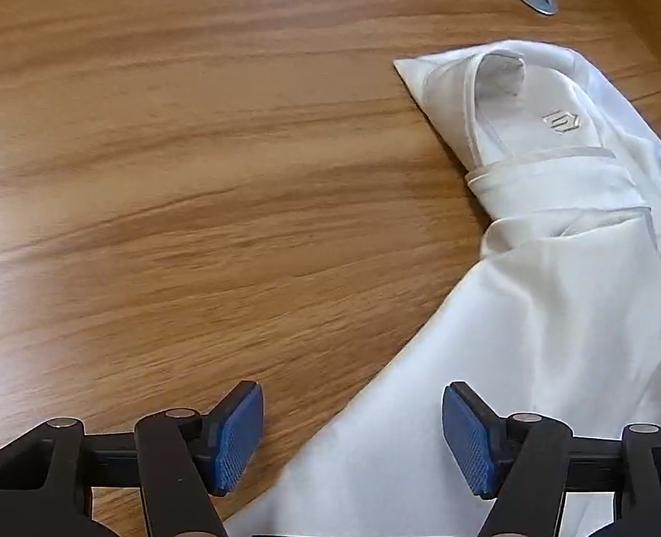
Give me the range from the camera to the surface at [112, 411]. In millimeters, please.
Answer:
164 mm.
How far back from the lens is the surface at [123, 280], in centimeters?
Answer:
18.3 cm.
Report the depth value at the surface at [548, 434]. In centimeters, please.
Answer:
8.6 cm.
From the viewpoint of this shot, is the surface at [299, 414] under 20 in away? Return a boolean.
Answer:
True
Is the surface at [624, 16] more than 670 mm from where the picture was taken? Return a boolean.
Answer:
False
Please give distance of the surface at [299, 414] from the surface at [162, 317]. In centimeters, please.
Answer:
6.1 cm.
